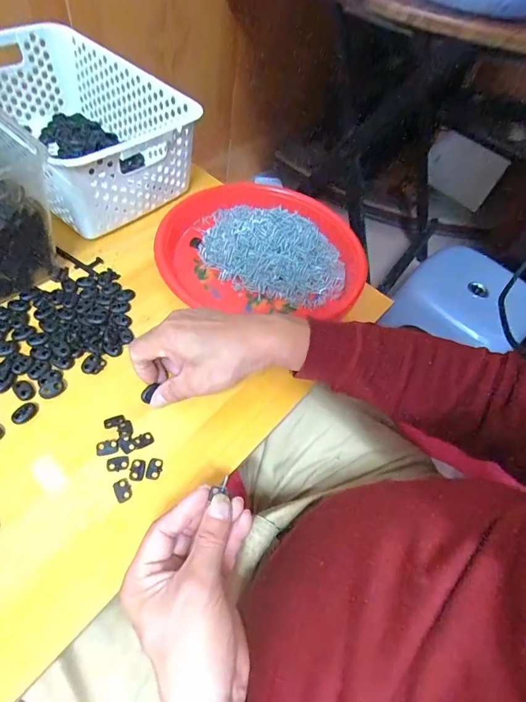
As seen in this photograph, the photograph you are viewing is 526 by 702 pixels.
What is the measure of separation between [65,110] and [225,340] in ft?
1.786

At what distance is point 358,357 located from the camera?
36.1cm

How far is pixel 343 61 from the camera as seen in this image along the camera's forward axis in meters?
0.733

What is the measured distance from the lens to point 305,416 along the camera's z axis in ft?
1.472

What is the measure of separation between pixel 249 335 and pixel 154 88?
1.277 feet

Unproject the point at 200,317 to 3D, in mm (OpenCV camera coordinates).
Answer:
(-55, -29, 344)

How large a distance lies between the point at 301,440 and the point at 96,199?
0.359 meters

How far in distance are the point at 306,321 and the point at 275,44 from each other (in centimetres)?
74.5

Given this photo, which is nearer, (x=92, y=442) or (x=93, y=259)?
(x=92, y=442)

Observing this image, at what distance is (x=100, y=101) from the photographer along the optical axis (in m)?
0.589

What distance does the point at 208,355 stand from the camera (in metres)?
0.329

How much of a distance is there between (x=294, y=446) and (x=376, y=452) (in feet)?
0.300

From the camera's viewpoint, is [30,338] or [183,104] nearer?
[30,338]

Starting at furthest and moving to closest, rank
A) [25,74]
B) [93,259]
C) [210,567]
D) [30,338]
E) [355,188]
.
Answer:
[355,188]
[25,74]
[93,259]
[30,338]
[210,567]

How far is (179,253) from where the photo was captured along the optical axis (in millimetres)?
501

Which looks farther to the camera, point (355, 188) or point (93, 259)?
point (355, 188)

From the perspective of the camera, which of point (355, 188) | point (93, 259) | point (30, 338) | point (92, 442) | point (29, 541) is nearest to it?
point (29, 541)

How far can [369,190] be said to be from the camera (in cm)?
143.0

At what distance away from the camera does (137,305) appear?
442 mm

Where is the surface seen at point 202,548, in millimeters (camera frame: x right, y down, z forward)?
(-41, 135, 266)

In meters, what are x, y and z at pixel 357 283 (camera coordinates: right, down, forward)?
(0.115, -0.082, 0.477)

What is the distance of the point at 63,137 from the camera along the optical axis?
22.69 inches

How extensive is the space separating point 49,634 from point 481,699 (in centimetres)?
28.3
